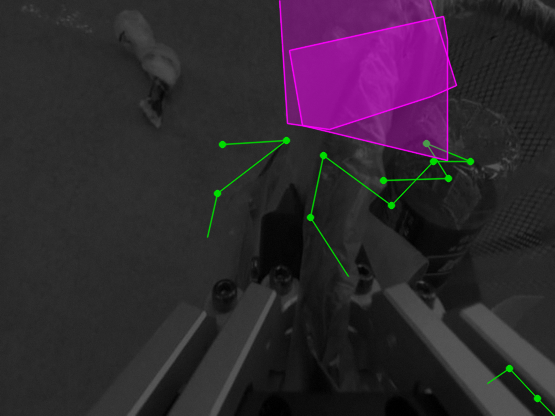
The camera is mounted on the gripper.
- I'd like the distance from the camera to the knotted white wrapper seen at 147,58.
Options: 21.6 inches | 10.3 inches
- 21.6 inches
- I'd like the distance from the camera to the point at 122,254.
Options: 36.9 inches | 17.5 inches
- 17.5 inches
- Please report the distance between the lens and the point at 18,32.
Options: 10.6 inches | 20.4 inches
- 20.4 inches
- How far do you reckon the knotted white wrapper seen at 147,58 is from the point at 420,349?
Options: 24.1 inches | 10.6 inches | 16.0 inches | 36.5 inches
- 24.1 inches
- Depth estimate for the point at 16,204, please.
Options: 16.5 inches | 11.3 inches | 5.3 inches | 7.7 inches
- 16.5 inches
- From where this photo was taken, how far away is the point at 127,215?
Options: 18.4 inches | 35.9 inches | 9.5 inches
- 18.4 inches
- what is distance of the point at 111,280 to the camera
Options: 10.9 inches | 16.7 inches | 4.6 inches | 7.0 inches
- 16.7 inches
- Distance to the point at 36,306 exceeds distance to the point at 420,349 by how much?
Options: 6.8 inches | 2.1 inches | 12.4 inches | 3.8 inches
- 12.4 inches
